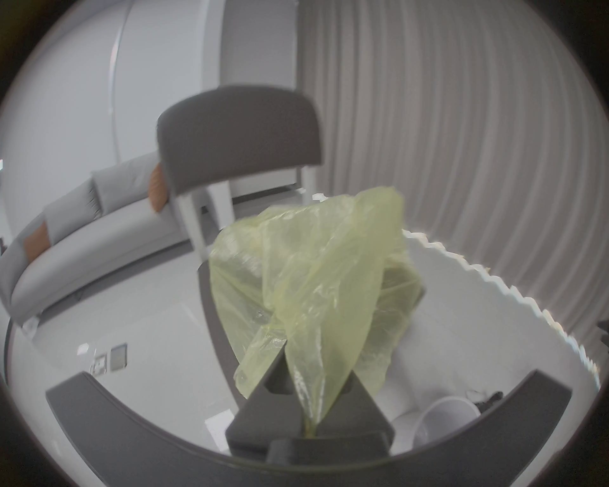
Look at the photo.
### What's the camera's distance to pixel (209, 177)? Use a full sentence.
Judging by eye, pixel (209, 177) is 286 mm from the camera.

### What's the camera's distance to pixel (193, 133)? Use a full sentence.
Judging by eye, pixel (193, 133) is 234 mm from the camera.

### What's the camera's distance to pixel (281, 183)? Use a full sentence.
Judging by eye, pixel (281, 183) is 2181 mm from the camera.

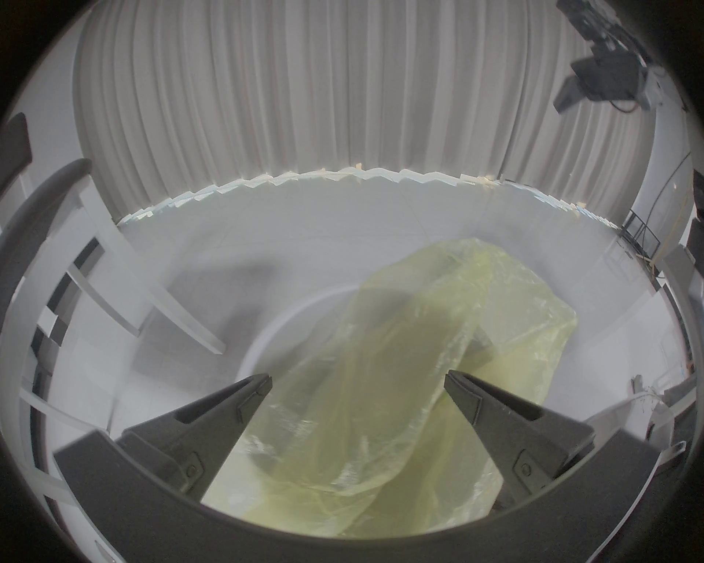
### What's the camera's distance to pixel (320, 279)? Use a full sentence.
Judging by eye, pixel (320, 279) is 521 mm from the camera.

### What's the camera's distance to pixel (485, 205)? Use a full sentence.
Judging by eye, pixel (485, 205) is 856 mm from the camera.

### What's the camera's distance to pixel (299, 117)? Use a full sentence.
Judging by eye, pixel (299, 117) is 815 mm from the camera.

